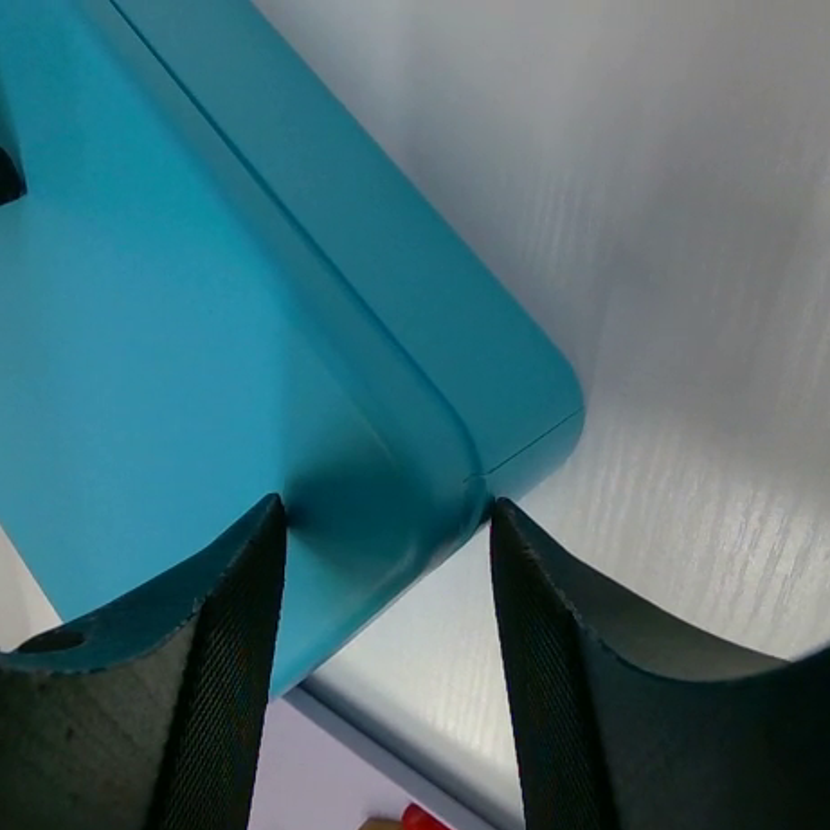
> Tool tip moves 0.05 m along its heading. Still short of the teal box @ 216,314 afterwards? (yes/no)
No.
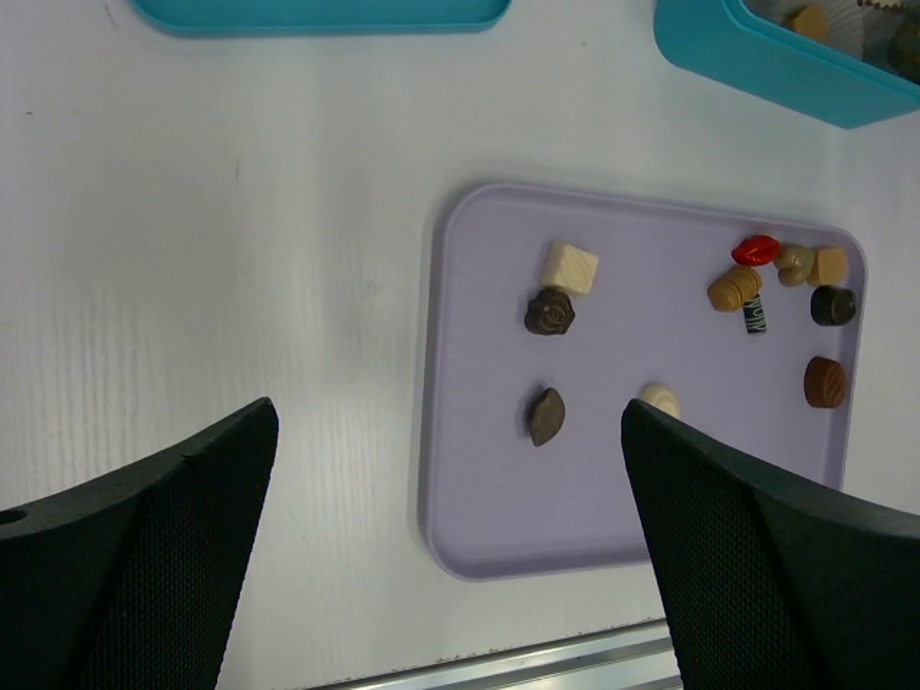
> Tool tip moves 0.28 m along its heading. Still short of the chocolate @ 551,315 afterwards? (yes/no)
No.
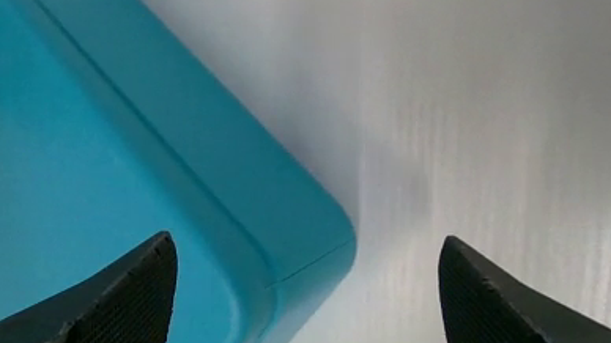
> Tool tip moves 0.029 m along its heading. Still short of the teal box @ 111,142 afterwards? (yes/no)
Yes.
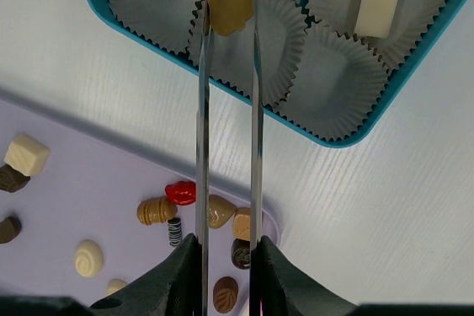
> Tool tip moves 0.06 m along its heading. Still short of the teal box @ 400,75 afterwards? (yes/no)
Yes.
